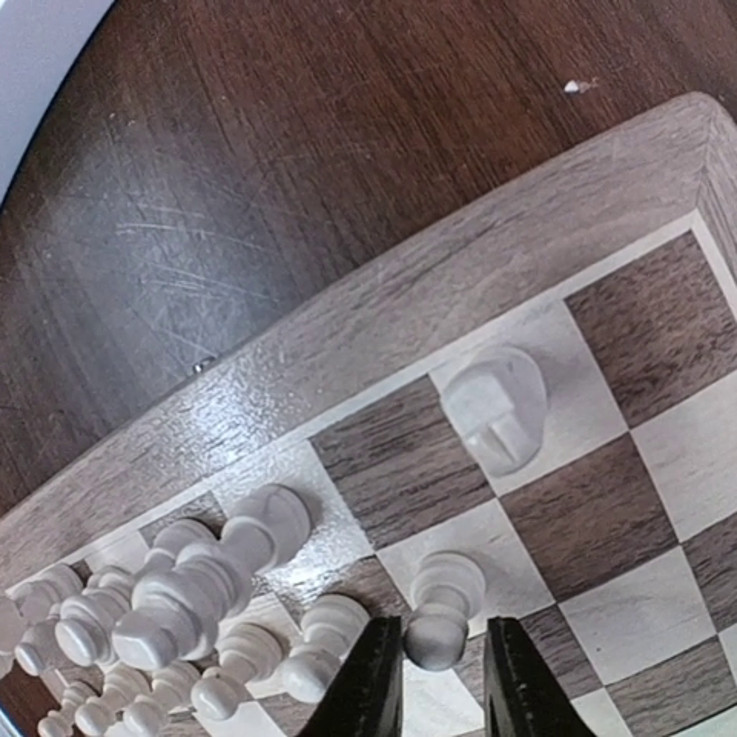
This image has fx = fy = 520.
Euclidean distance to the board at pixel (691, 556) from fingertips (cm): 5.7
